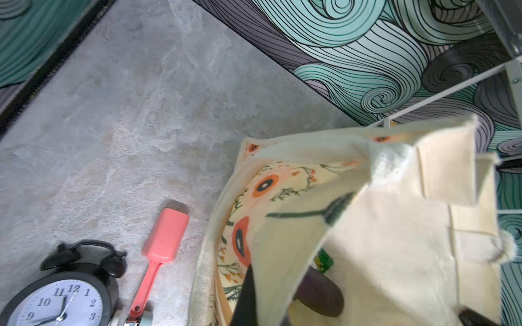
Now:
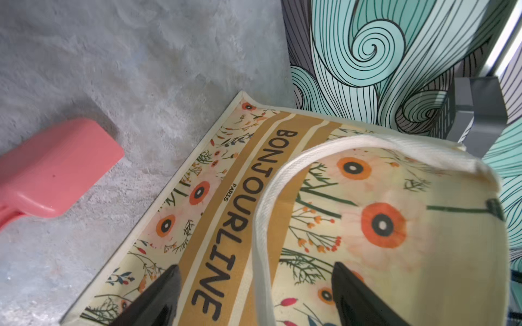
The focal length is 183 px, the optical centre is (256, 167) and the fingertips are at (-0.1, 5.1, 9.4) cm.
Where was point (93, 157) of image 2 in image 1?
[174, 225]
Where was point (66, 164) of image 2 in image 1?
[164, 234]
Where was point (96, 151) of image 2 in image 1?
[174, 221]
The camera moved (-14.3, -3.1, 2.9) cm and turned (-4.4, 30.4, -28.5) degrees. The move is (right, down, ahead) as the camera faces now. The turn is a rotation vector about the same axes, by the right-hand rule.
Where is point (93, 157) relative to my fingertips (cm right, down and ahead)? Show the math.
In image 1: (174, 225)
Lens distortion: small
With the camera's turn undone = (174, 225) rotated by (4.4, -30.4, 28.5) degrees = (-25, 134)
Parallax in x = -25 - 93 = -118 px
Pixels from centre = -25 - 256 = -281 px
Depth = (focal length * move right - pixels from centre * move ahead) / parallax = (183 * (-14.3) - (-281) * 2.9) / (-118) = (-2616.9 - (-814.9)) / (-118) = -1802 / (-118) = 15.3 cm
Right of the camera = (x - centre x) * depth / focal length = (93 - 256) * 15.3 / 183 = -13.6 cm
Down from the camera = (y - centre y) * depth / focal length = (157 - 167) * 15.3 / 183 = -0.8 cm
Offset = (right, down, depth) - fingertips = (-13.6, -0.8, 15.3) - (-0.1, 5.1, 9.4) = (-13.5, -5.9, 5.9) cm
Would closing now pinch that exact spot? no
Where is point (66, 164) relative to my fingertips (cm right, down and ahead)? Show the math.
In image 1: (164, 234)
Lens distortion: small
With the camera's turn undone = (164, 234) rotated by (4.4, -30.4, 28.5) degrees = (-59, 138)
Parallax in x = -59 - 66 = -125 px
Pixels from centre = -59 - 256 = -315 px
Depth = (focal length * move right - pixels from centre * move ahead) / parallax = (183 * (-14.3) - (-315) * 2.9) / (-125) = (-2616.9 - (-913.5)) / (-125) = -1703.4 / (-125) = 13.6 cm
Right of the camera = (x - centre x) * depth / focal length = (66 - 256) * 13.6 / 183 = -14.1 cm
Down from the camera = (y - centre y) * depth / focal length = (164 - 167) * 13.6 / 183 = -0.2 cm
Offset = (right, down, depth) - fingertips = (-14.1, -0.2, 13.6) - (-0.1, 5.1, 9.4) = (-14.0, -5.3, 4.2) cm
Would closing now pinch that exact spot? no
